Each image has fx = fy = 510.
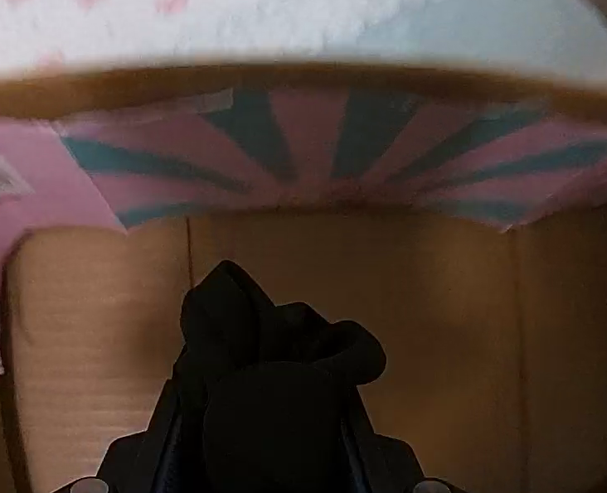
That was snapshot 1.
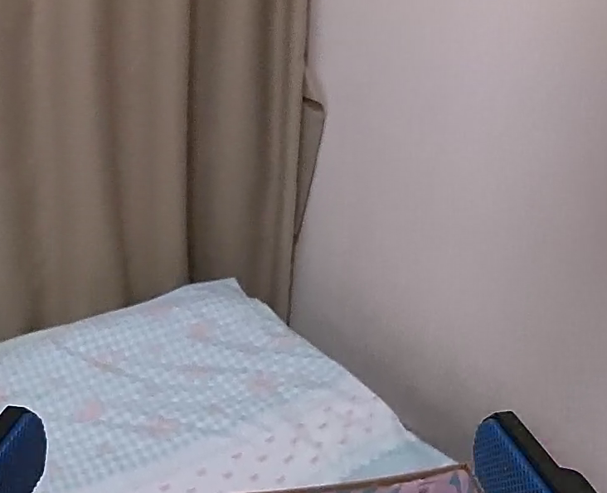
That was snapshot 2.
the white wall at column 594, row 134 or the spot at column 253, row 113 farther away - The spot at column 253, row 113.
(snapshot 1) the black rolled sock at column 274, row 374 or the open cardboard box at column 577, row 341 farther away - The open cardboard box.
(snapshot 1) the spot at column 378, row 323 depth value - 19.4 cm.
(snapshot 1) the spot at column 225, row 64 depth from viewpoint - 9.5 cm.
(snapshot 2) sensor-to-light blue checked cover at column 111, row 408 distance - 79.1 cm.
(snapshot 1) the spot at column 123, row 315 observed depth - 17.8 cm.
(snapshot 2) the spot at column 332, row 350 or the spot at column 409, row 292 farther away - The spot at column 332, row 350.
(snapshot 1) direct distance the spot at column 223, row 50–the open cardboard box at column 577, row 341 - 20.5 cm.
